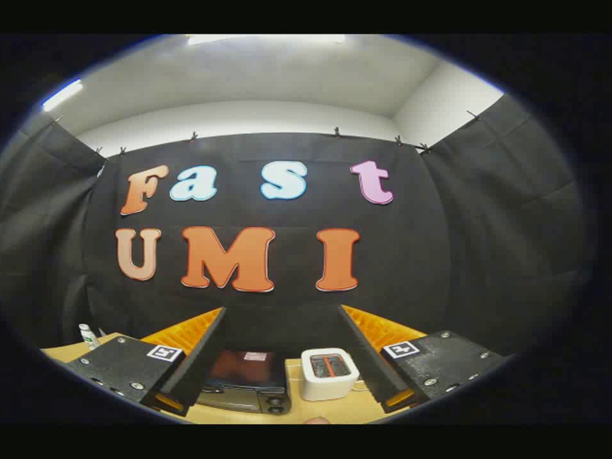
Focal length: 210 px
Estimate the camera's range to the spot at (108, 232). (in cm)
67.1
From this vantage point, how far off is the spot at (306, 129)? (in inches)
49.1
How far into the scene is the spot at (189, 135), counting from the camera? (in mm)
1073
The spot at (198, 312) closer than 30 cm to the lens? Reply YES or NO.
NO
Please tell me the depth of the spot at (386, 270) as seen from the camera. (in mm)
778
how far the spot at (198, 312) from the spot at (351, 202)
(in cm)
78.0
